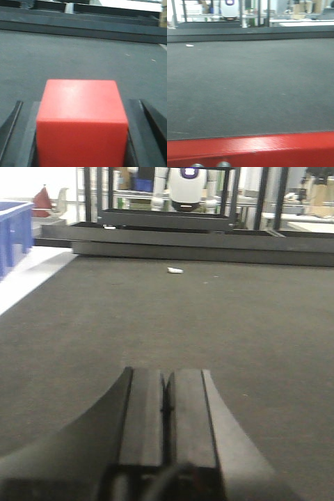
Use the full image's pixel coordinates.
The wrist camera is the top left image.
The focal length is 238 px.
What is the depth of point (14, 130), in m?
0.096
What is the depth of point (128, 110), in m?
0.105
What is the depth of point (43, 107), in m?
0.098
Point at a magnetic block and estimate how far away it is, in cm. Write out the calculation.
Position in the image: (81, 123)
Opposite edges: (36, 126), (127, 126)
Size in the image = 127 - 36 = 91 px
True size: about 3.7 cm
Distance = focal length * true size / size in the image = 238 * 3.7 / 91 = 9.7 cm
